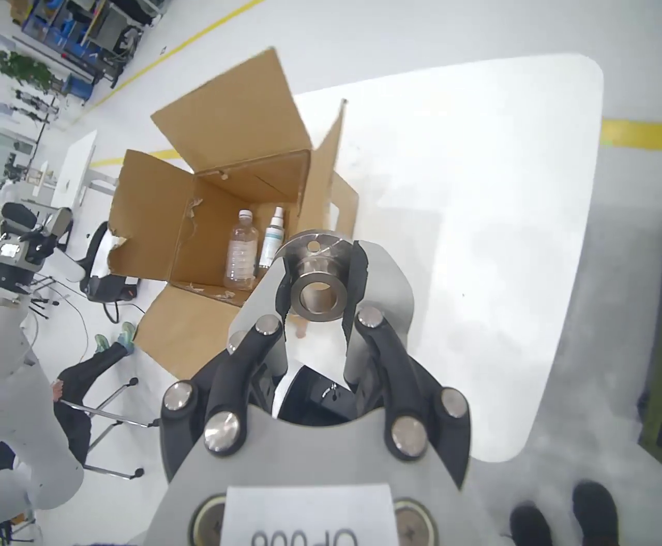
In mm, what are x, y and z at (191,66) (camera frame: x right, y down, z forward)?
(-1324, -2037, 2412)

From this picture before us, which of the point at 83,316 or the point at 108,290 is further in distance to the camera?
the point at 83,316

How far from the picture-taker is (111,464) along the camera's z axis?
1928 millimetres

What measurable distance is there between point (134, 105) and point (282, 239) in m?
4.119

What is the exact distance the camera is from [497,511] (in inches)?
27.43

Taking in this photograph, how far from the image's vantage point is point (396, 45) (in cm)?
118.5

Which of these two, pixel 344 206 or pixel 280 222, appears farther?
pixel 280 222

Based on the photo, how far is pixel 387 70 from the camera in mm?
1193

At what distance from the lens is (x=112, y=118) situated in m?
3.615

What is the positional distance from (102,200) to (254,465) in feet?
13.812

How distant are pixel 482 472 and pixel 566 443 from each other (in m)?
0.264

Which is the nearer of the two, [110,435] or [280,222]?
[280,222]

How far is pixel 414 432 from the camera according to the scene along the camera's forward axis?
0.056 m

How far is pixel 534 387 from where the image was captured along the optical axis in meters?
0.289

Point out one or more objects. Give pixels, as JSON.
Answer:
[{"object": "steel flanged bushing", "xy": [317, 299]}]

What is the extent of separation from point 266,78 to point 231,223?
1.174 ft

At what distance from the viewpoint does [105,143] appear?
140.24 inches

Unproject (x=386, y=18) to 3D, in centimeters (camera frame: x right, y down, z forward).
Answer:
(35.7, -133.4, 124.3)
